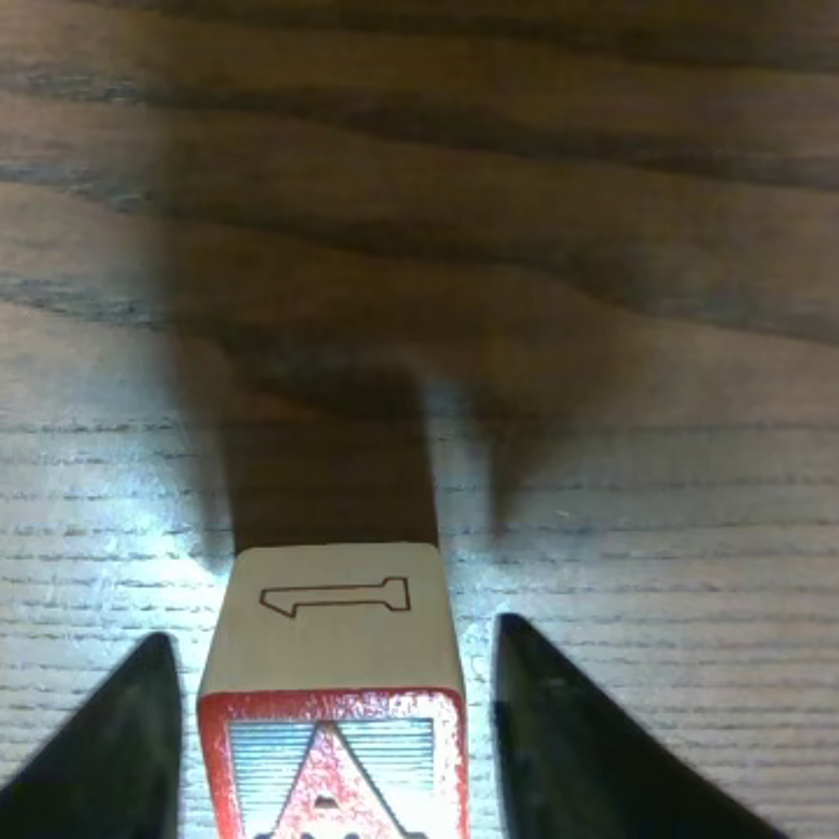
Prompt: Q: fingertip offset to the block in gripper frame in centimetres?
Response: The end effector reaches the block with its fingertips after moving 0.2 centimetres to the right, 1.1 centimetres up and 1.1 centimetres back.

